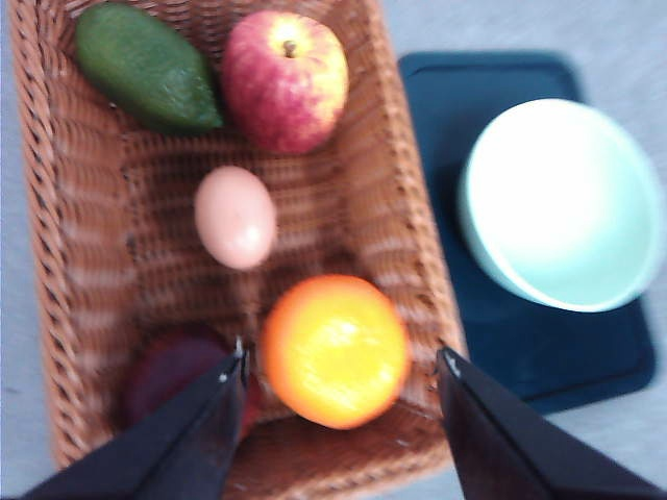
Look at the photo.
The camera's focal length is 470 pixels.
the egg real width ... 4.3 cm
depth at the green fruit ... 24.4 cm
sensor-to-bowl located at <561, 203> distance ... 35.6 cm
